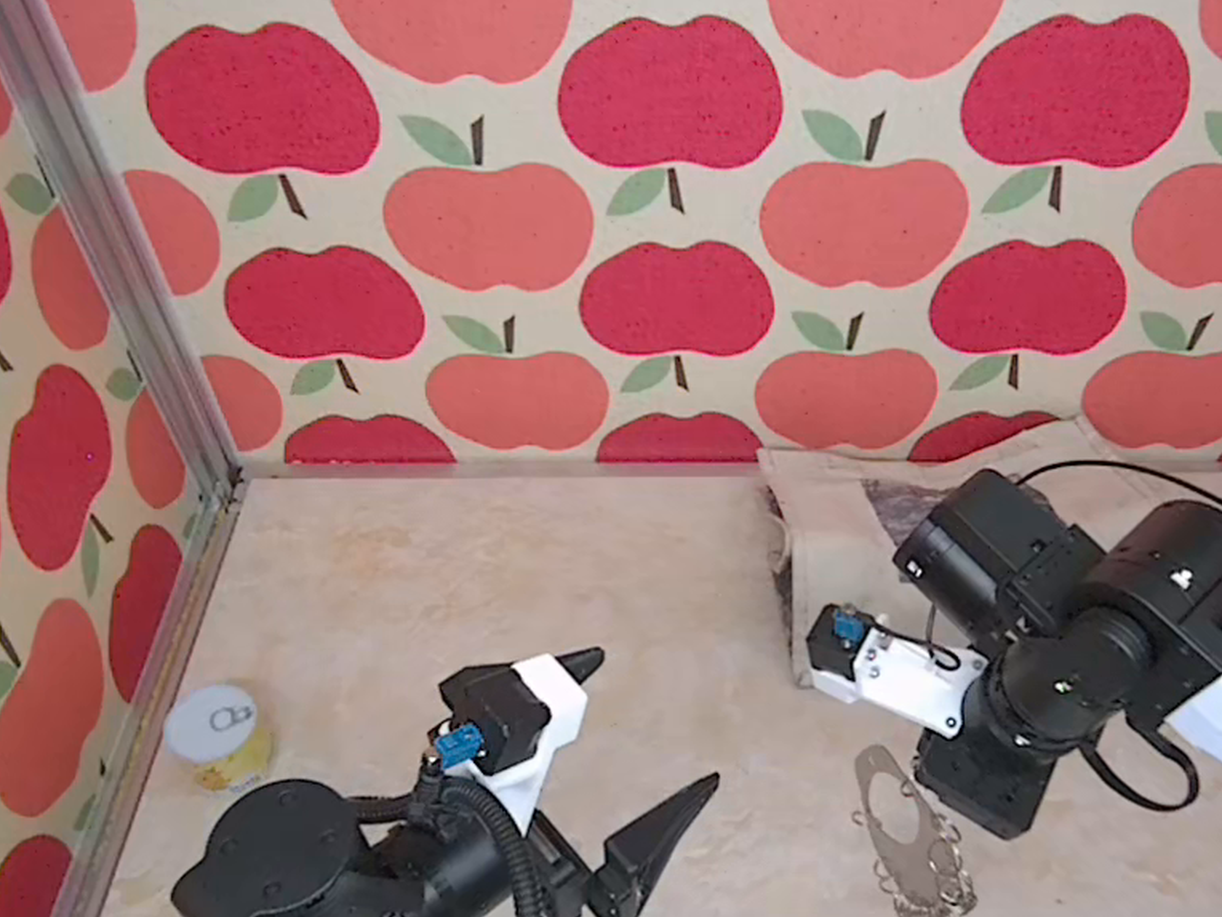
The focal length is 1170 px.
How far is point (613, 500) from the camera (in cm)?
122.3
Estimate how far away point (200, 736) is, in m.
0.972
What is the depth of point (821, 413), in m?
1.235
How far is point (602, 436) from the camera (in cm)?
126.2
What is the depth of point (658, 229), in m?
1.072
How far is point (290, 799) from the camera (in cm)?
46.3
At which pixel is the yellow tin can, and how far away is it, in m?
(215, 730), 0.972 m
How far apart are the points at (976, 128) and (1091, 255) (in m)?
0.178
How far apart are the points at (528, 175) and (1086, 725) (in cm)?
72.6
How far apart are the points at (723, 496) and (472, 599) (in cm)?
27.8
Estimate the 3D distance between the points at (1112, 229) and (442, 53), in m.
0.609
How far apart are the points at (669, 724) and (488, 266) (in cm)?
46.2
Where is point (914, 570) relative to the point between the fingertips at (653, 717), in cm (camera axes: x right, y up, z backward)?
12.8, 7.5, 3.4
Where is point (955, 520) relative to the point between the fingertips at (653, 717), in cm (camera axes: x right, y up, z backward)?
14.3, 9.8, 6.1
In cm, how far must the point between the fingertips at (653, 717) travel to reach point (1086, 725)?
21.3
